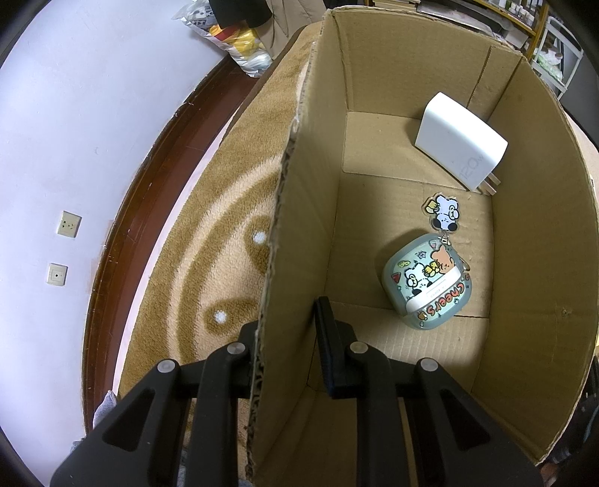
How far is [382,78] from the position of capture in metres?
0.134

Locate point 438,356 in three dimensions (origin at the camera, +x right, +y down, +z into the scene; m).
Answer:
(0.102, 0.080, 0.128)

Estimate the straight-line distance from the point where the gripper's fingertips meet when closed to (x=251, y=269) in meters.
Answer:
0.065

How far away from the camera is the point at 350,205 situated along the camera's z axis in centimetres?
16.5

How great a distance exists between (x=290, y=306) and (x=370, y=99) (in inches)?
6.96

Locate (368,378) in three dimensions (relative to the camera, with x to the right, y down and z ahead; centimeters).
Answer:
(2.3, 4.2, 6.1)

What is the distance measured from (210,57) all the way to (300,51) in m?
0.811

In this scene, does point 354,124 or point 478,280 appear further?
point 354,124

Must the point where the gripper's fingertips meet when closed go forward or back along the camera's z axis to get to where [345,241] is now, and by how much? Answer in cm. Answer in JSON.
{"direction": "forward", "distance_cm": 3.0}

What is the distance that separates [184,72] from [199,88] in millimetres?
119

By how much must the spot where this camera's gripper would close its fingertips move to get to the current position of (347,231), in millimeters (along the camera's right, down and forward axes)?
(37, -43, 31)

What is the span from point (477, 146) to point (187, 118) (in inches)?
41.08

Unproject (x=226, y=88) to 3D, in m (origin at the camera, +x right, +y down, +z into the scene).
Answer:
(-0.321, -0.719, 0.858)

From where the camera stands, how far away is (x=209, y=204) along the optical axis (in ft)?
0.689

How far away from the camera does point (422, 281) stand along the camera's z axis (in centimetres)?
12.0

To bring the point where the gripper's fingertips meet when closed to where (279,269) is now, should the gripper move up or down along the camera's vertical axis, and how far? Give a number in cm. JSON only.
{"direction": "up", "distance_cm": 2.8}

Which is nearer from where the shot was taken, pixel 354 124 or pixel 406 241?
pixel 406 241

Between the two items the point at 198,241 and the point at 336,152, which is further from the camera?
the point at 198,241

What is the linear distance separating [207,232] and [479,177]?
0.758ft

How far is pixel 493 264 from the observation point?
0.129 meters

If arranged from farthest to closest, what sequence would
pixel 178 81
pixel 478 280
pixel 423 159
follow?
pixel 178 81 → pixel 423 159 → pixel 478 280

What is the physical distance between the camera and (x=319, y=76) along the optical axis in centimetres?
7.9

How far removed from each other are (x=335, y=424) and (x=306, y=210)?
157 millimetres

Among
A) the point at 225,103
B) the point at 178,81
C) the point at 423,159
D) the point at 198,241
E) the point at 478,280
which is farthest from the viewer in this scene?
the point at 225,103

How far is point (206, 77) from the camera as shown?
2.554 ft

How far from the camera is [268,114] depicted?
0.738 feet

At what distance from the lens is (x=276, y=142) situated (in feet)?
0.680
